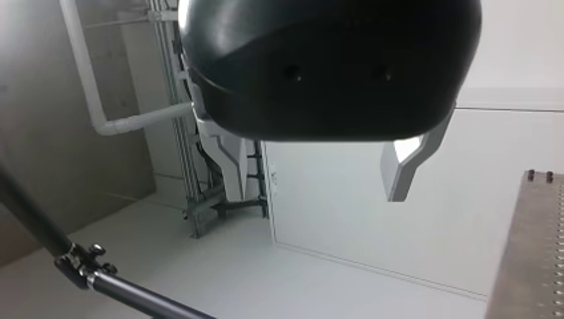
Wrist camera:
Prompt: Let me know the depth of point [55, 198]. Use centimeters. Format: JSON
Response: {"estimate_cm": 223.7}

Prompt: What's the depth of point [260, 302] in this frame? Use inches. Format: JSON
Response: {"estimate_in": 60.8}

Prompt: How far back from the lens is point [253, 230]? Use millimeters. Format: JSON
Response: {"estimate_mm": 2087}

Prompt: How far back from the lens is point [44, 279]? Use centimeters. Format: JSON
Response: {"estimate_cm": 186.4}

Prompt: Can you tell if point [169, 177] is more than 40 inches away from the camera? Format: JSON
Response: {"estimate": true}

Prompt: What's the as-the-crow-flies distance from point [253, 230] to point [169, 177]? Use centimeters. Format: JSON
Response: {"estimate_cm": 80.8}

